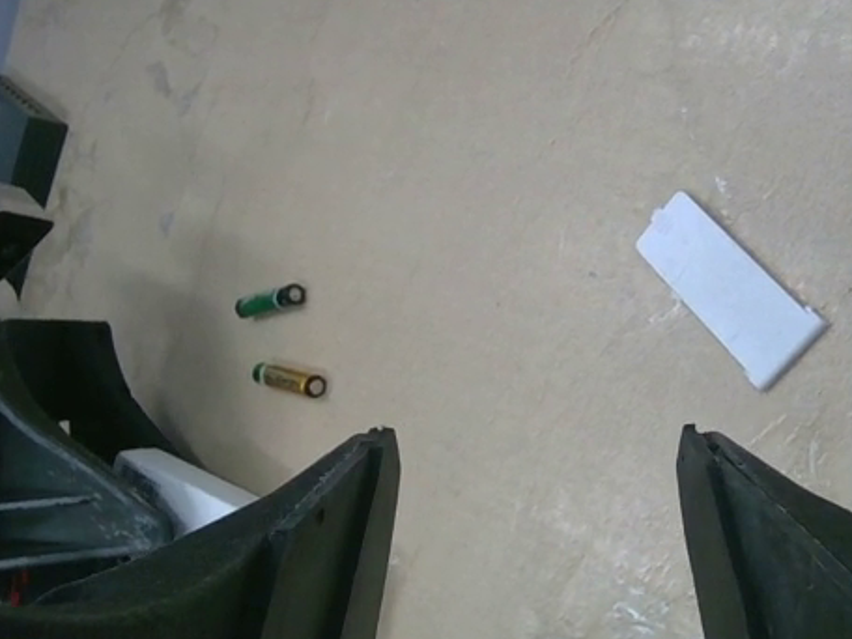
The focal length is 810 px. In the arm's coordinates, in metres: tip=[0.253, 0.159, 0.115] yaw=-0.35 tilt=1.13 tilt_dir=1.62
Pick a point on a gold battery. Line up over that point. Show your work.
Gold battery: pixel (279, 376)
Where the gripper would land: (773, 415)
Gap right in the picture ≈ -0.222 m
Gap up in the picture ≈ 0.017 m
Picture right, in the arm's axes = (cos(yaw), sin(yaw)) = (cos(-0.35), sin(-0.35)) = (0.939, -0.343)
Picture up, in the arm's axes = (-sin(yaw), cos(yaw)) = (0.343, 0.939)
Move = gap right × picture right + gap up × picture up = -0.222 × (0.939, -0.343) + 0.017 × (0.343, 0.939) = (-0.203, 0.092) m
Goal = tip + move = (0.253, 0.159) + (-0.203, 0.092) = (0.050, 0.251) m
Length of the move = √((-0.203)² + 0.092²) = 0.223 m
Already lined up (within 0.02 m)? 0.223 ≥ 0.02, so no
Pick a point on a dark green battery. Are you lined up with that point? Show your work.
Dark green battery: pixel (268, 301)
Where the gripper would land: (773, 415)
Gap right in the picture ≈ -0.235 m
Gap up in the picture ≈ 0.052 m
Picture right, in the arm's axes = (cos(yaw), sin(yaw)) = (cos(-0.35), sin(-0.35)) = (0.939, -0.343)
Picture up, in the arm's axes = (-sin(yaw), cos(yaw)) = (0.343, 0.939)
Move = gap right × picture right + gap up × picture up = -0.235 × (0.939, -0.343) + 0.052 × (0.343, 0.939) = (-0.203, 0.129) m
Goal = tip + move = (0.253, 0.159) + (-0.203, 0.129) = (0.050, 0.288) m
Length of the move = √((-0.203)² + 0.129²) = 0.241 m
Lined up (within 0.02 m)? 0.241 ≥ 0.02, so no
